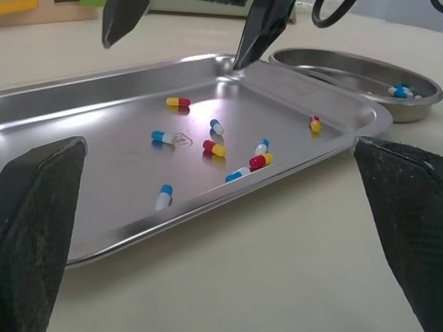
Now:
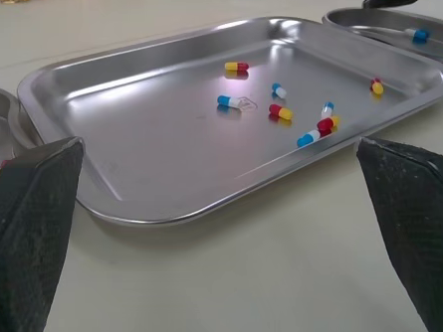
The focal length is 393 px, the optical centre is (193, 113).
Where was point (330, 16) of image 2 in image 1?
[275, 55]
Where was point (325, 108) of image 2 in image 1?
[259, 145]
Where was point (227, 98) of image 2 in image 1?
[161, 134]
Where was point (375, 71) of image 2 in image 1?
[314, 108]
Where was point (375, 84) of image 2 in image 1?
[314, 122]
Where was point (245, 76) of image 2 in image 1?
[186, 111]
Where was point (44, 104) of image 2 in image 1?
out of view
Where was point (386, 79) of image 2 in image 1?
[324, 116]
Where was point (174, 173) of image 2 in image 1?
[92, 211]
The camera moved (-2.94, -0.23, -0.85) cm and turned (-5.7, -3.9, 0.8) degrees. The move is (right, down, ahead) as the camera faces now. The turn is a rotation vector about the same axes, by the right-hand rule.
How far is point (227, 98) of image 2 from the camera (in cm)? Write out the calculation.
Same point in image 1: (161, 134)
Lens distortion: small
With the camera's turn undone = (161, 134) rotated by (5.7, 3.9, -0.8) degrees = (188, 95)
Disparity in x = 188 - 227 = -39 px
Pixels from centre = 188 - 193 = -5 px
Depth = (focal length × move right - pixels from centre × move ahead) / disparity = (393 × (-2.94) - (-5) × (-0.85)) / (-39) = (-1155.42 - 4.25) / (-39) = -1159.67 / (-39) = 29.7 cm
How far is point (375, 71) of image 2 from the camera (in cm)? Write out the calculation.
Same point in image 1: (314, 108)
Lens distortion: small
With the camera's turn undone = (314, 108) rotated by (5.7, 3.9, -0.8) degrees = (345, 66)
Disparity in x = 345 - 375 = -30 px
Pixels from centre = 345 - 193 = 152 px
Depth = (focal length × move right - pixels from centre × move ahead) / disparity = (393 × (-2.94) - 152 × (-0.85)) / (-30) = (-1155.42 - (-129.2)) / (-30) = -1026.22 / (-30) = 34.2 cm
